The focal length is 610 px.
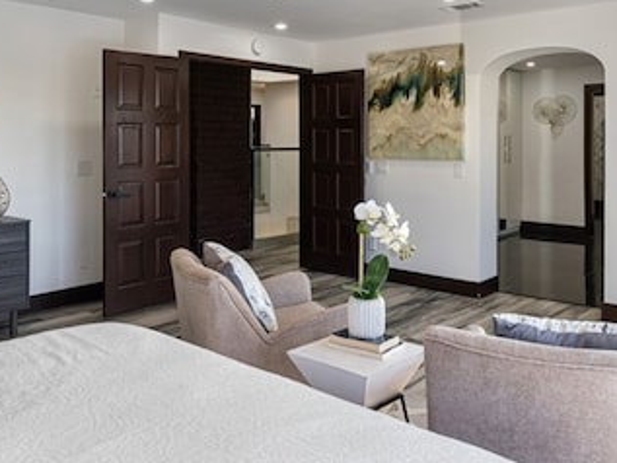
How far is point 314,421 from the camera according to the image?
146 centimetres

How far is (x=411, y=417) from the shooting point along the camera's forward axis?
310 cm

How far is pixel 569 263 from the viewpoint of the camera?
22.0 feet

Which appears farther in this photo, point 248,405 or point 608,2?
point 608,2

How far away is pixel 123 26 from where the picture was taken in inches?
213

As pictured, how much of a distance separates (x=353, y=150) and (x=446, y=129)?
41.1 inches

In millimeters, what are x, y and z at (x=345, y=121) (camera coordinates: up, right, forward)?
(1126, 383, 6114)

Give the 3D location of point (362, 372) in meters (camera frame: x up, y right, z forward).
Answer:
(-0.49, 0.20, 2.22)

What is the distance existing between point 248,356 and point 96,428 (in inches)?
60.3

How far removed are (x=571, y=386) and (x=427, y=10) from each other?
12.8ft

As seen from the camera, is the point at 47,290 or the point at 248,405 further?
the point at 47,290

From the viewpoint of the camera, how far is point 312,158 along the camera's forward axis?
6.47m

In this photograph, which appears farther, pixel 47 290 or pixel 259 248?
pixel 259 248

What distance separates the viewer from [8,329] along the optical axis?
460cm

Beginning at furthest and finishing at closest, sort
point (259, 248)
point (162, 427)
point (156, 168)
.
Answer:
1. point (259, 248)
2. point (156, 168)
3. point (162, 427)

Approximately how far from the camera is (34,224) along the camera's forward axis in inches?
199

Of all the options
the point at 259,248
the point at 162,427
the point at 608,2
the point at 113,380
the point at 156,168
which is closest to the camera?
the point at 162,427

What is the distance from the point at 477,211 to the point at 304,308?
8.01 feet

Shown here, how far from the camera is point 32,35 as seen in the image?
485 cm

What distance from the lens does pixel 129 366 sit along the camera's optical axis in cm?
186

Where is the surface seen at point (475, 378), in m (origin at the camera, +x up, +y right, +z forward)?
(-0.41, 0.48, 1.78)

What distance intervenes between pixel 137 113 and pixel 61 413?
3.71 meters

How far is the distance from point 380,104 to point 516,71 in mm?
3495
